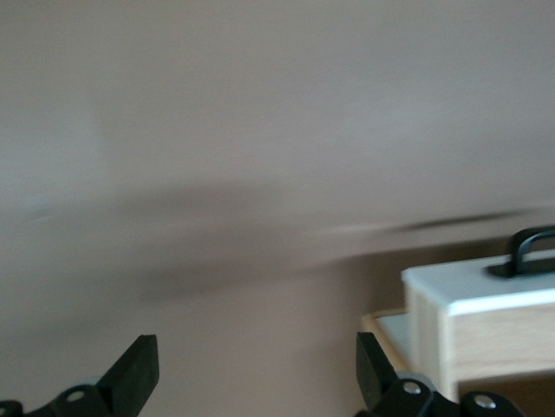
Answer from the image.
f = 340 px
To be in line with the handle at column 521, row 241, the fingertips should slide 22.0cm to the right.
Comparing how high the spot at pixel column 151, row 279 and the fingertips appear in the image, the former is higher.
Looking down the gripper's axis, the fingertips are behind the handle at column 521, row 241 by 12.8cm.
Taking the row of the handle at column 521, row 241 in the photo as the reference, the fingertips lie below it.
